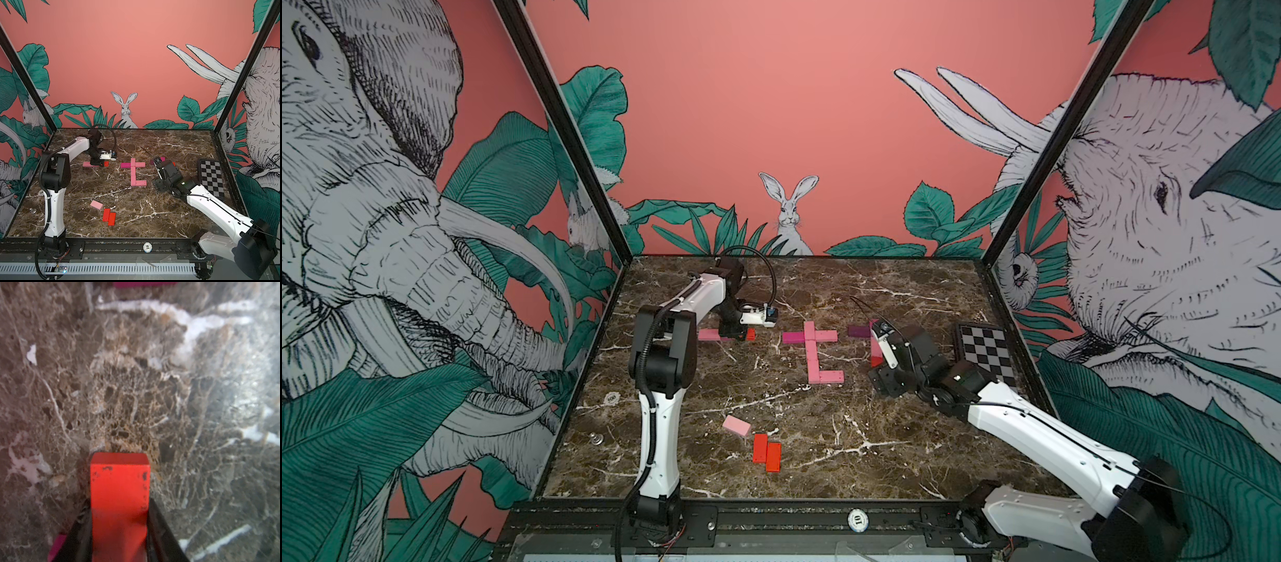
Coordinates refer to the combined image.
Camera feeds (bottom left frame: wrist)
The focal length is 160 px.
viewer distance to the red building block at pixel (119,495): 3 in.
